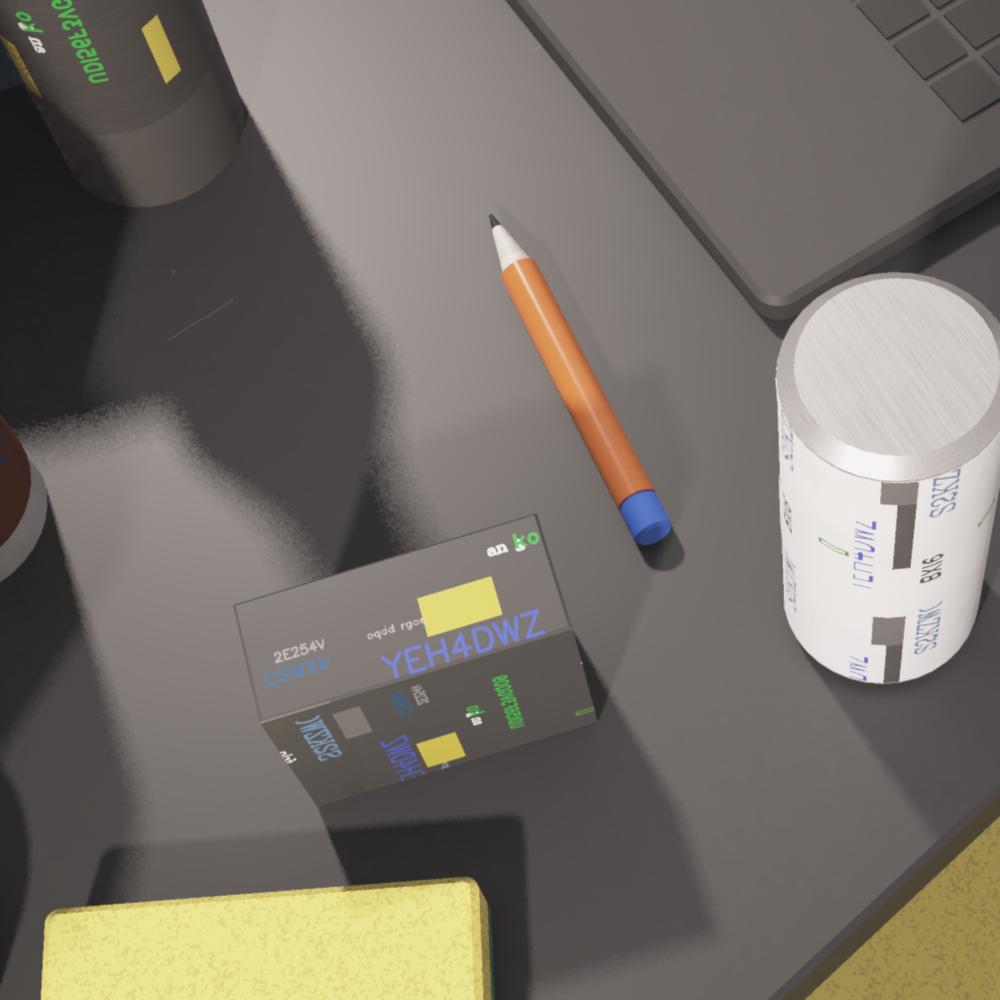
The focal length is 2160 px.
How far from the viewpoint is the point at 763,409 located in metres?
0.628

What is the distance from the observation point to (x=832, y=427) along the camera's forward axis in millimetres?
474

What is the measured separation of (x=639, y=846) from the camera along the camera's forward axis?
577 mm

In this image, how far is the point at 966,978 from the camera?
4.818 ft

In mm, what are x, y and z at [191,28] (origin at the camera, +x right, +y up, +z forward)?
(-92, 140, 641)

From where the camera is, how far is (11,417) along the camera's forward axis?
0.661 metres

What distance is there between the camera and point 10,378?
0.667 metres

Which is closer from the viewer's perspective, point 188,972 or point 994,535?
point 188,972

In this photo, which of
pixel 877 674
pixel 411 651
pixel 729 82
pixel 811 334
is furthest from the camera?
pixel 729 82

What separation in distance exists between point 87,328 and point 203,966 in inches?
8.53

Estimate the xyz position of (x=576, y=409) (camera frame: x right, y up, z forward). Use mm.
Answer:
(22, 26, 625)

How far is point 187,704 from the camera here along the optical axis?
0.612 meters

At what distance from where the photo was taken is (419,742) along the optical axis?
22.48 inches

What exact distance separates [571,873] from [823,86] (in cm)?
25.4

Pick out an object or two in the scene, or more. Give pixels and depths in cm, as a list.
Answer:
- can (887, 472): 47.1 cm

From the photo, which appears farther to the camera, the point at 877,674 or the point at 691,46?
the point at 691,46

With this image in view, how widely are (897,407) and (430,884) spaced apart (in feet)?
0.582

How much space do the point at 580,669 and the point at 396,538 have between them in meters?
0.092
